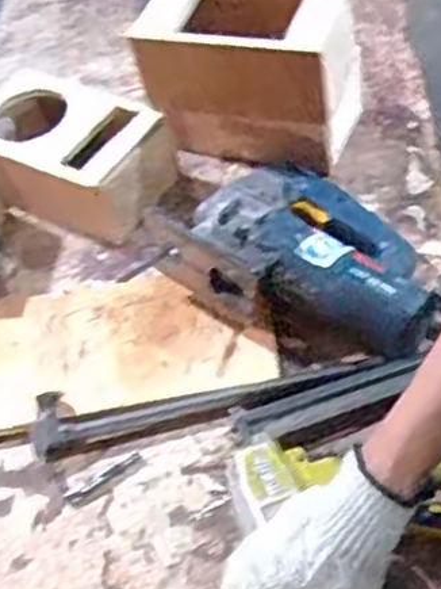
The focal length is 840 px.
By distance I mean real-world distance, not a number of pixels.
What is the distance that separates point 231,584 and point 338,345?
315mm

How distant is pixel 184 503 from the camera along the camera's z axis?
0.684 meters

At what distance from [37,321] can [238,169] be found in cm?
26.0

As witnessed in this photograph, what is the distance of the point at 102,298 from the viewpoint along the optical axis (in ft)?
2.673

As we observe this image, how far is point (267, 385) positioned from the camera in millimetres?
721

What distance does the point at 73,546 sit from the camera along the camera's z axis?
0.681 metres

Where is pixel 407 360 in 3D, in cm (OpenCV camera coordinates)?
(15.8, 5.6, 69.3)

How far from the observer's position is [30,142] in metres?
0.858

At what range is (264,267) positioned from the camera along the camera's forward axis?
2.346 feet

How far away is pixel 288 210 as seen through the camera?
754mm

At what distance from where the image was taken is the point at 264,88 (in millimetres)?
784

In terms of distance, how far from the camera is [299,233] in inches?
28.78

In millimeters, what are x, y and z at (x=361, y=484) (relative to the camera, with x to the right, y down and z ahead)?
(79, 105, 464)

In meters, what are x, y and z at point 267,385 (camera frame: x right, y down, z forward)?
(0.042, 0.077, 0.721)
